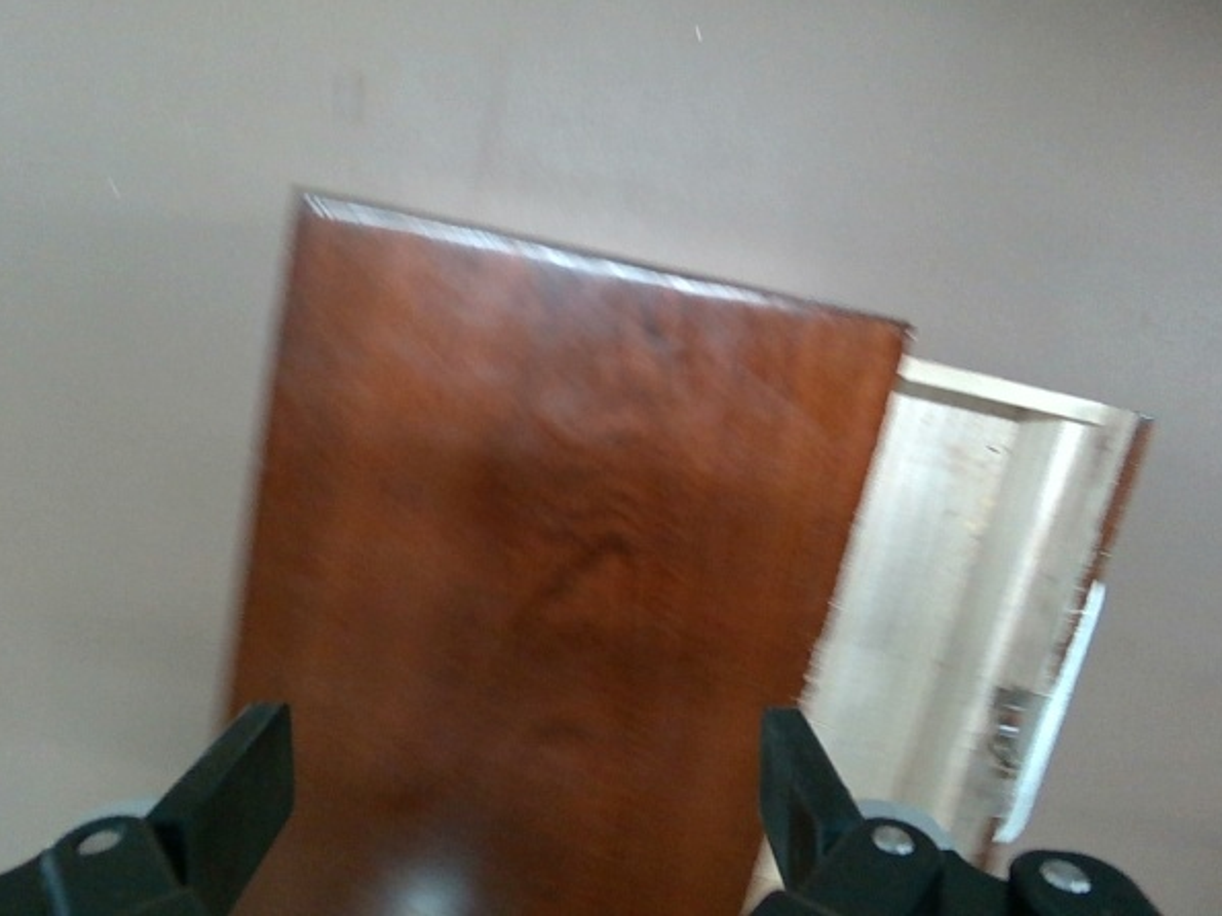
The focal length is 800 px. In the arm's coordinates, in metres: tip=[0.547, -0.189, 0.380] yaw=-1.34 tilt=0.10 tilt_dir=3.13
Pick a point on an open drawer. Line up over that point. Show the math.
Open drawer: pixel (964, 588)
Where the gripper would land: (565, 501)
Offset right in the picture ≈ 0.212 m
Offset up in the picture ≈ -0.078 m
Picture right, in the arm's axes = (cos(yaw), sin(yaw)) = (cos(-1.34), sin(-1.34)) = (0.229, -0.973)
Picture up, in the arm's axes = (-sin(yaw), cos(yaw)) = (0.973, 0.229)
Move = offset right * picture right + offset up * picture up = 0.212 * (0.229, -0.973) + (-0.078) * (0.973, 0.229) = (-0.027, -0.224) m
New position = tip + move = (0.547, -0.189) + (-0.027, -0.224) = (0.520, -0.413) m
Length of the move = sqrt((-0.027)^2 + (-0.224)^2) = 0.226 m
Lined up to begin with (within 0.02 m)? 0.226 >= 0.02, so no
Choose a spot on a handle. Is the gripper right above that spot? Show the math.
Handle: pixel (1050, 721)
Where the gripper would land: (565, 501)
Offset right in the picture ≈ 0.233 m
Offset up in the picture ≈ -0.125 m
Picture right, in the arm's axes = (cos(yaw), sin(yaw)) = (cos(-1.34), sin(-1.34)) = (0.229, -0.973)
Picture up, in the arm's axes = (-sin(yaw), cos(yaw)) = (0.973, 0.229)
Move = offset right * picture right + offset up * picture up = 0.233 * (0.229, -0.973) + (-0.125) * (0.973, 0.229) = (-0.068, -0.255) m
New position = tip + move = (0.547, -0.189) + (-0.068, -0.255) = (0.479, -0.444) m
Length of the move = sqrt((-0.068)^2 + (-0.255)^2) = 0.264 m
Lined up (within 0.02 m)? 0.264 >= 0.02, so no
